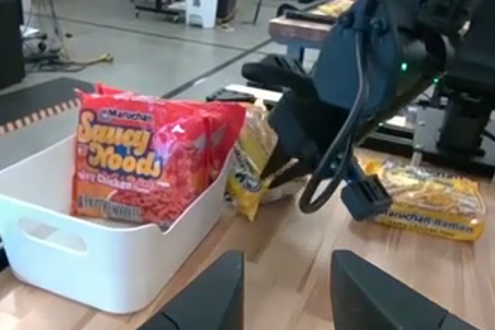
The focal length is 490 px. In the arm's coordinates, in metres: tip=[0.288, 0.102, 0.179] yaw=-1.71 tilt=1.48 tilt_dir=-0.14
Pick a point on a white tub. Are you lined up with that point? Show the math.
White tub: at (90, 240)
Where the gripper would land if lowered vertically: below the picture
Offset right in the picture ~ -0.111 m
Offset up in the picture ~ 0.192 m
Picture right, in the arm's axes = (cos(yaw), sin(yaw)) = (cos(-1.71), sin(-1.71)) = (-0.139, -0.990)
Picture up, in the arm's axes = (-sin(yaw), cos(yaw)) = (0.990, -0.139)
Move = offset right * picture right + offset up * picture up = -0.111 * (-0.139, -0.990) + 0.192 * (0.990, -0.139) = (0.206, 0.083) m
Target = tip + move = (0.288, 0.102) + (0.206, 0.083) = (0.494, 0.185) m
Length of the move = sqrt(0.206**2 + 0.083**2) = 0.222 m
Lined up (within 0.02 m)? 0.222 >= 0.02, so no
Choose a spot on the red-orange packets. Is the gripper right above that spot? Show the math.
Red-orange packets: at (147, 155)
Where the gripper would land if lowered vertically: below the picture
Offset right in the picture ~ -0.095 m
Offset up in the picture ~ 0.310 m
Picture right, in the arm's axes = (cos(yaw), sin(yaw)) = (cos(-1.71), sin(-1.71)) = (-0.139, -0.990)
Picture up, in the arm's axes = (-sin(yaw), cos(yaw)) = (0.990, -0.139)
Move = offset right * picture right + offset up * picture up = -0.095 * (-0.139, -0.990) + 0.310 * (0.990, -0.139) = (0.320, 0.051) m
Target = tip + move = (0.288, 0.102) + (0.320, 0.051) = (0.608, 0.153) m
Length of the move = sqrt(0.320**2 + 0.051**2) = 0.324 m
Lined up (within 0.02 m)? 0.324 >= 0.02, so no
